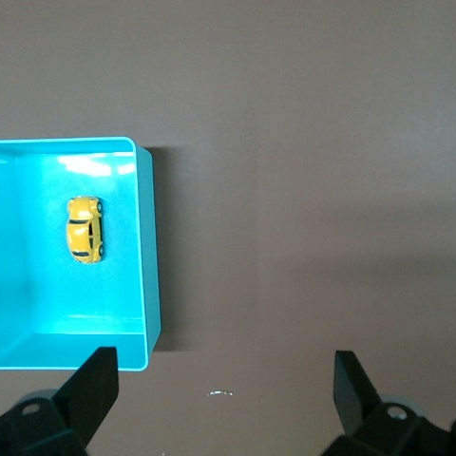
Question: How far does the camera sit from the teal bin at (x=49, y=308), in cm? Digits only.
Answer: 61.7

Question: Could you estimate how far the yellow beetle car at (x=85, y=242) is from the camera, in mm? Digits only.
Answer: 561

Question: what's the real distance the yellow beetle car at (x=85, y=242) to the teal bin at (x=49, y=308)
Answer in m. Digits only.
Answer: 0.153

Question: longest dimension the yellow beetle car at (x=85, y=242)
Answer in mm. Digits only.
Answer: 102

